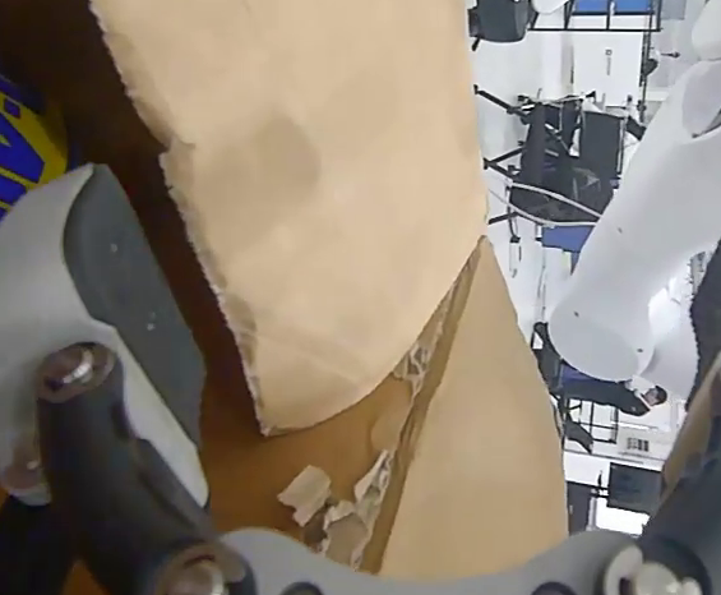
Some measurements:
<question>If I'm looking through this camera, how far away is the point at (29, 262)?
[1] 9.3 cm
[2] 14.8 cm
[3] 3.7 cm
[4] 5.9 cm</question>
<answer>1</answer>
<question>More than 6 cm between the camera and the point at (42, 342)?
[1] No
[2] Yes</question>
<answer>2</answer>
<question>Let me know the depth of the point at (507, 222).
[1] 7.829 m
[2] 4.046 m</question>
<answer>2</answer>
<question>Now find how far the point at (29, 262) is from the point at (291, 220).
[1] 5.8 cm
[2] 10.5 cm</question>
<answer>1</answer>
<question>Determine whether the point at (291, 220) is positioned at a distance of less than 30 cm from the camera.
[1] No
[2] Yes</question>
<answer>2</answer>
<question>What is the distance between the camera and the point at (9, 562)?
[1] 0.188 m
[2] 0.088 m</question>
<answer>2</answer>
